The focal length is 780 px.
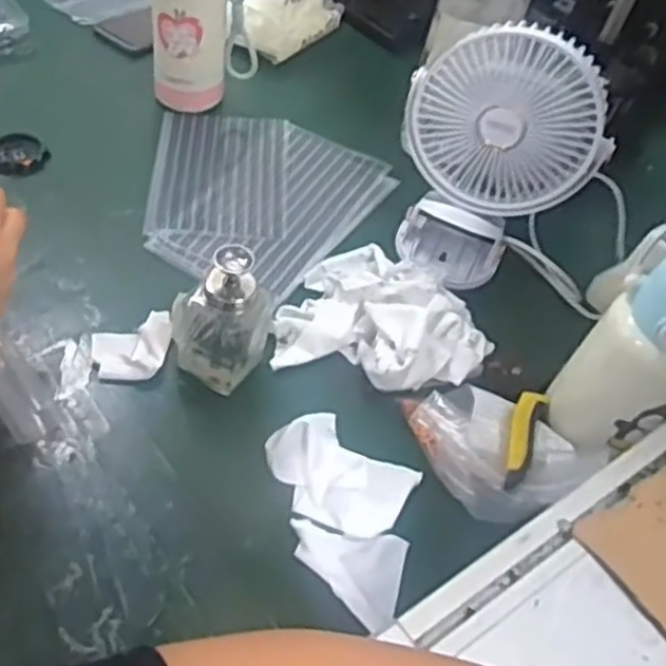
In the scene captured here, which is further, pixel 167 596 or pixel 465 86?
pixel 465 86

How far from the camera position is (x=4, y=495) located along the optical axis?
0.510 metres

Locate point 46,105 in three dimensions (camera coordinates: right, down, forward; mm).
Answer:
(-302, -241, 789)

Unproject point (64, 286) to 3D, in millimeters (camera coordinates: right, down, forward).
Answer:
(-227, -39, 637)

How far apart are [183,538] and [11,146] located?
43.0 cm

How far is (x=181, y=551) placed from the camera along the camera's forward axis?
1.695 ft

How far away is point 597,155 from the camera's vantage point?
64.8 centimetres

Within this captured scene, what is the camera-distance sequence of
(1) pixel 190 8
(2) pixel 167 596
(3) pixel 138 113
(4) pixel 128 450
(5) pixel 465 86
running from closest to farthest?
1. (2) pixel 167 596
2. (4) pixel 128 450
3. (5) pixel 465 86
4. (1) pixel 190 8
5. (3) pixel 138 113

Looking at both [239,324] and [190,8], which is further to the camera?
[190,8]

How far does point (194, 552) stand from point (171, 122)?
464 millimetres

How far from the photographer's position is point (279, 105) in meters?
0.861

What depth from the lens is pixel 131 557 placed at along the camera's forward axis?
0.507m

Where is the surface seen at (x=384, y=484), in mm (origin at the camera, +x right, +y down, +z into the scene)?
(34, 108, 572)

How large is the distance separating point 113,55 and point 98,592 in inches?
24.18

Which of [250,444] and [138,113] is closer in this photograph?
[250,444]

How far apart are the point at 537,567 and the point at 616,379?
0.212 meters

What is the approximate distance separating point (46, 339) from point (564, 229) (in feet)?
1.589

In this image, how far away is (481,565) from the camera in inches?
15.60

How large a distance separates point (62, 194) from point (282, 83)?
302 mm

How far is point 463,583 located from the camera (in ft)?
1.274

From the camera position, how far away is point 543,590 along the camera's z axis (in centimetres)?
39.2

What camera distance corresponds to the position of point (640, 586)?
0.402 m

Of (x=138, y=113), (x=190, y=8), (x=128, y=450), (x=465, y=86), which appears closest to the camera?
(x=128, y=450)
